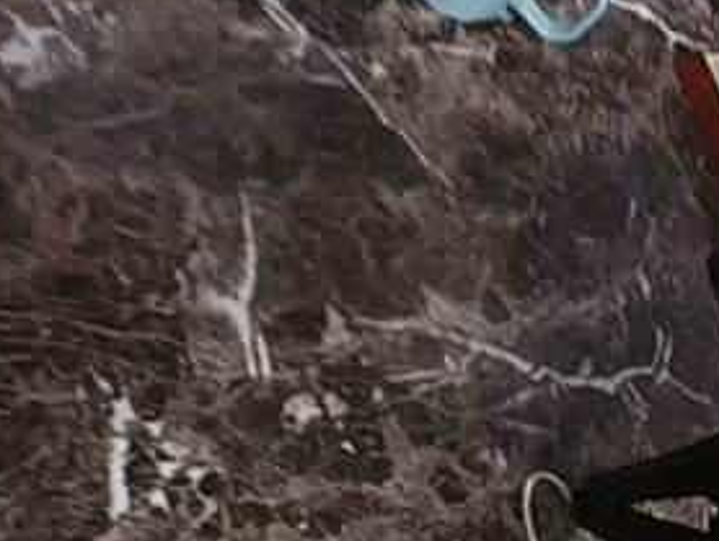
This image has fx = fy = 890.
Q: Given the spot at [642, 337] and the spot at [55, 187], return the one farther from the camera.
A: spot at [642, 337]
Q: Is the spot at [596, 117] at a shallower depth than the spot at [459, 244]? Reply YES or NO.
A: NO
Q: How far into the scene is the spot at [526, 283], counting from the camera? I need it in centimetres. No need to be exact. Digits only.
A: 40
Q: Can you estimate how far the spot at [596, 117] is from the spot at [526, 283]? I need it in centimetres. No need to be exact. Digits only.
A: 13
